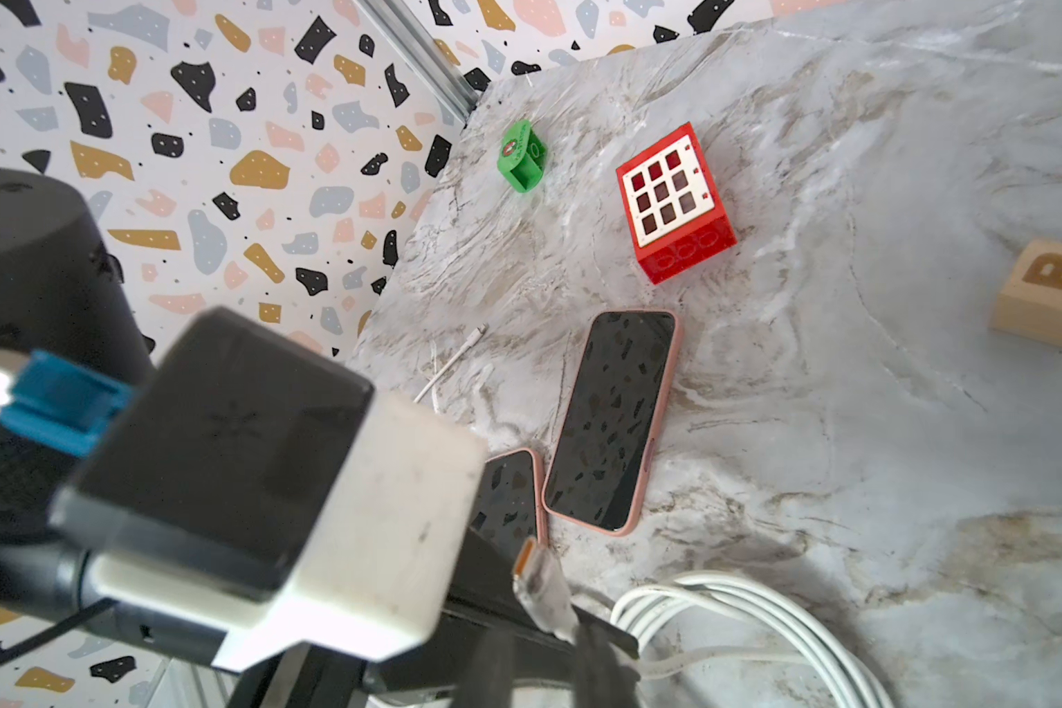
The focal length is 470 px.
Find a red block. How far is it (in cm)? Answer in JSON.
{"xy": [681, 228], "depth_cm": 32.0}
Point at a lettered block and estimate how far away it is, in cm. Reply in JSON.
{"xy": [1059, 279], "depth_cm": 19.8}
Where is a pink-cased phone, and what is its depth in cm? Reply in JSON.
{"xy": [676, 338], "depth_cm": 31.8}
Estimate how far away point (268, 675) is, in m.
0.112
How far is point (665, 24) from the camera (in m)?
0.452
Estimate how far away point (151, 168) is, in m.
0.485
